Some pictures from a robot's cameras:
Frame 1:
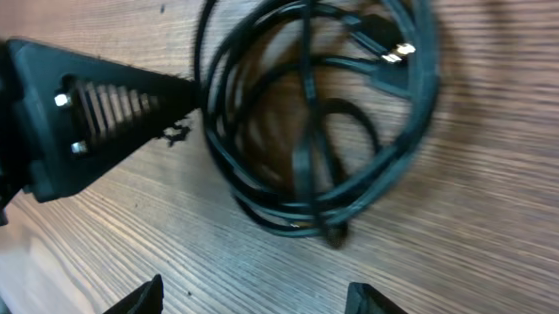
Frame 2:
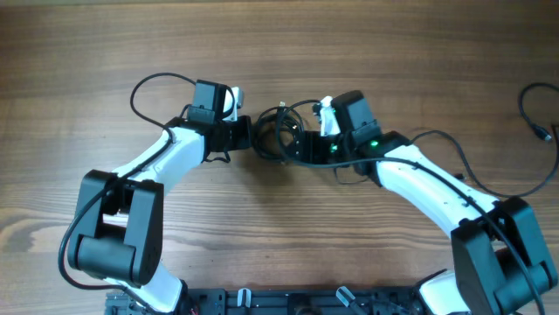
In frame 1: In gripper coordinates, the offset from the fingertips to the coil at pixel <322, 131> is 3.2 cm right, 2.4 cm up and 9.1 cm forward.
